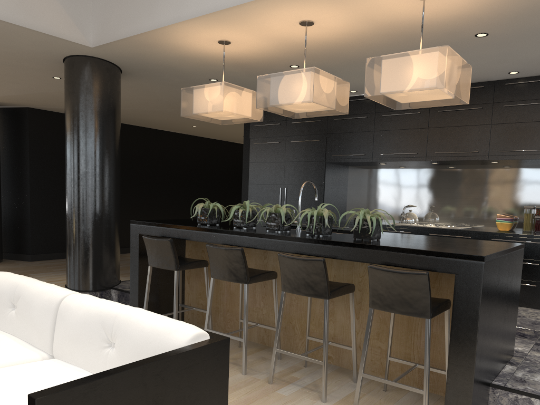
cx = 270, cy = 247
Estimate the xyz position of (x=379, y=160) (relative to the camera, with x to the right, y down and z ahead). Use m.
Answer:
(1.44, -1.13, 6.11)

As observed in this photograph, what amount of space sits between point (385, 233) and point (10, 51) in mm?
4258

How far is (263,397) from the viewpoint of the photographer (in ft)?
10.3

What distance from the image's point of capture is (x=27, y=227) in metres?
8.40

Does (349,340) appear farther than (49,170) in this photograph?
No

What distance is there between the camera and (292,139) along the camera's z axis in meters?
6.92

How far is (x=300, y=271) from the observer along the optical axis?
3.11 m

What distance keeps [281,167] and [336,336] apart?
3858 mm

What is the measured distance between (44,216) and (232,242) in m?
6.31

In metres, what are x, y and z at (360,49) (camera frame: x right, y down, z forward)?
(0.85, -1.84, 4.34)

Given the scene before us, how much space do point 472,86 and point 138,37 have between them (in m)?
3.70

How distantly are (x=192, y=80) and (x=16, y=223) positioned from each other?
15.7 ft

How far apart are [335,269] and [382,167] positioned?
3558 millimetres

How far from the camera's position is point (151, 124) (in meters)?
9.74

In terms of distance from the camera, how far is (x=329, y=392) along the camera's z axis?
325 cm

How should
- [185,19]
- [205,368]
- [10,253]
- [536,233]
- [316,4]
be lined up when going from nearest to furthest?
[205,368] < [316,4] < [185,19] < [536,233] < [10,253]

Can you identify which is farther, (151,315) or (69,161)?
(69,161)

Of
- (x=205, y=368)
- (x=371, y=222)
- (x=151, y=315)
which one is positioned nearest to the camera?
(x=205, y=368)

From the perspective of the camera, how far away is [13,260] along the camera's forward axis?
28.0 feet

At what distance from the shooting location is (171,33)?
4.11m

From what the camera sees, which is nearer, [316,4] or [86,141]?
[316,4]

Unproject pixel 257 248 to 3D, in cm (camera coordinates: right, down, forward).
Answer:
(-10, 1, 345)

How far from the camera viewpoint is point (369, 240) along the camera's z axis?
10.4ft
